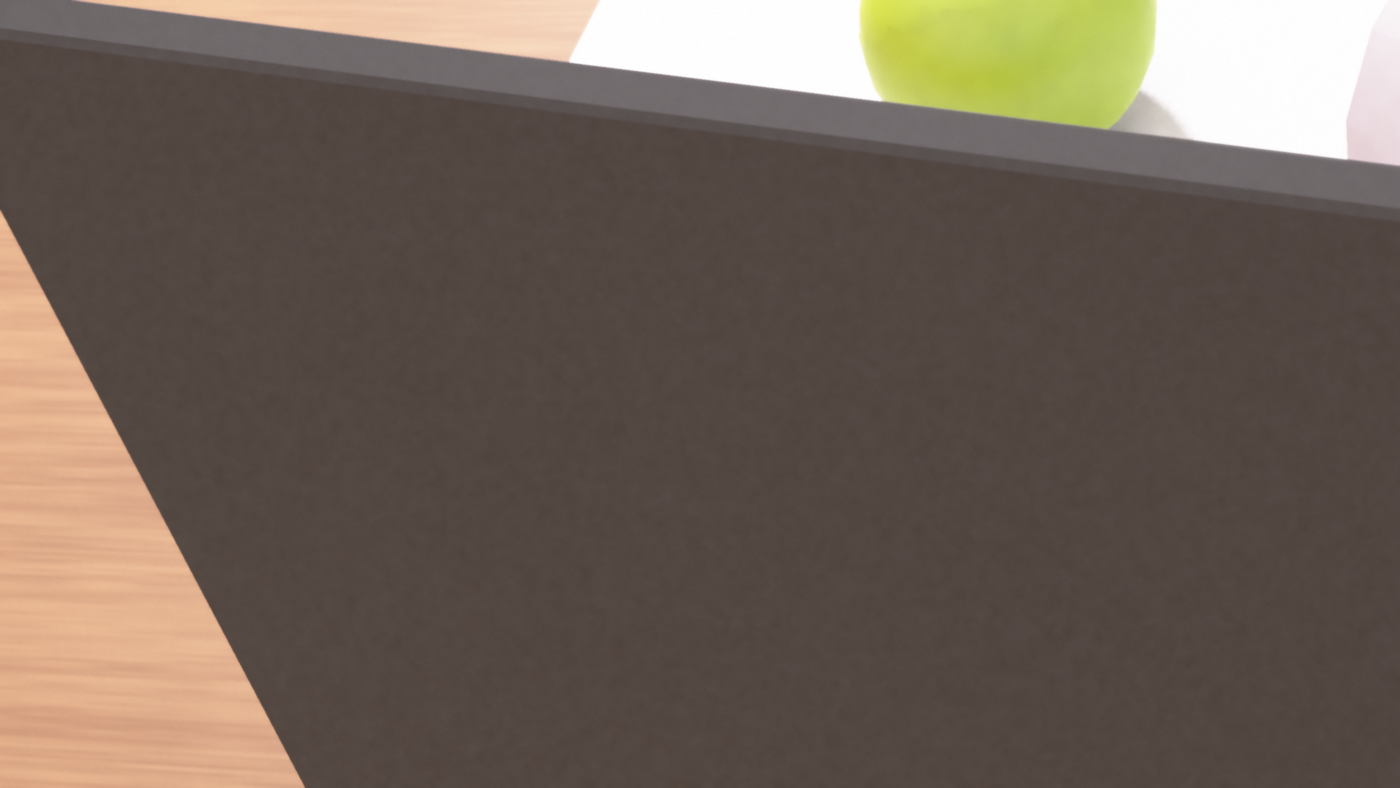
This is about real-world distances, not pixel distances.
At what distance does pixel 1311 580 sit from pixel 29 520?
0.69 metres

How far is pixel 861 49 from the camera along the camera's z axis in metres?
1.22

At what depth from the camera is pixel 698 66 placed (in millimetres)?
1290

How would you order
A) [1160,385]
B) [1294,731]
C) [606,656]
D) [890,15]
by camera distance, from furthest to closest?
[890,15] → [606,656] → [1294,731] → [1160,385]

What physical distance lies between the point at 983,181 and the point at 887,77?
25.19 inches

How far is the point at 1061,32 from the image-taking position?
1187 mm

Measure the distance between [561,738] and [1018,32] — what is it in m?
0.51

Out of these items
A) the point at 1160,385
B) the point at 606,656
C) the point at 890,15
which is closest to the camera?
the point at 1160,385

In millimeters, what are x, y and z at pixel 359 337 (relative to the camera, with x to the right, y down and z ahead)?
(-44, -7, 648)

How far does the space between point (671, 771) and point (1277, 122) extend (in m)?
0.55

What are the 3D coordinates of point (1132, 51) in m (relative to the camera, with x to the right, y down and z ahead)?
(0.103, -0.081, 1.201)

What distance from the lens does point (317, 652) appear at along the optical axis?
0.71 meters

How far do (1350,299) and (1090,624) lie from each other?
84 millimetres

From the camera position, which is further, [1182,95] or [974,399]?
[1182,95]

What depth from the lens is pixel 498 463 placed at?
657 millimetres

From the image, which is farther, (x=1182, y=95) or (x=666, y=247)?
(x=1182, y=95)

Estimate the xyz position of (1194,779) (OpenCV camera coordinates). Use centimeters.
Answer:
(6.3, 4.9, 64.7)

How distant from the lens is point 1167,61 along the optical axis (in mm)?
1245

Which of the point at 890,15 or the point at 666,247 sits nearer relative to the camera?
the point at 666,247

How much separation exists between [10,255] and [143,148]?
2.252ft

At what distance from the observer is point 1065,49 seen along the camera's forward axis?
3.899 feet

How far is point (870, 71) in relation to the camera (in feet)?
3.99

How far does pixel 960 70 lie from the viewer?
119.1cm
